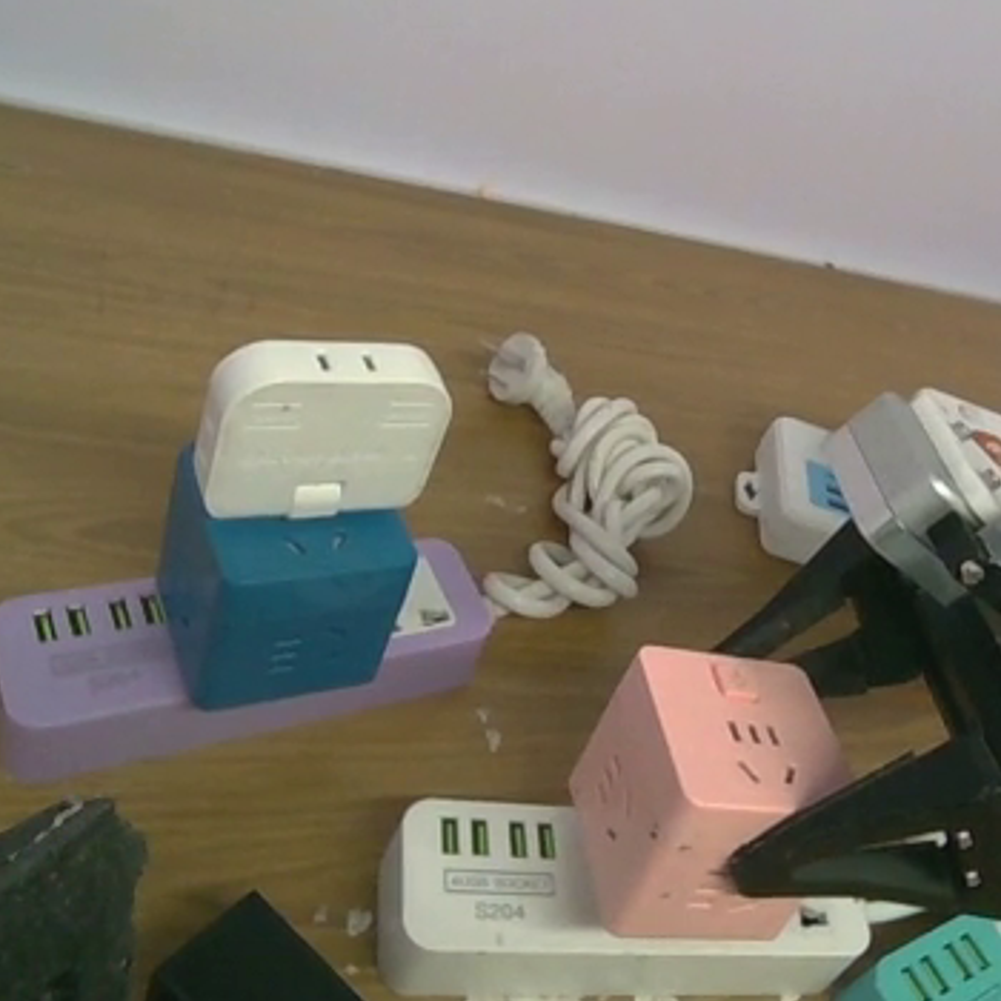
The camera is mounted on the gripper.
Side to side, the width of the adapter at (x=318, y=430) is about 2.6 inches.
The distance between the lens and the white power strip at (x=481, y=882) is 13.2 inches.
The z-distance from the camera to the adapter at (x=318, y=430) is 12.0 inches.
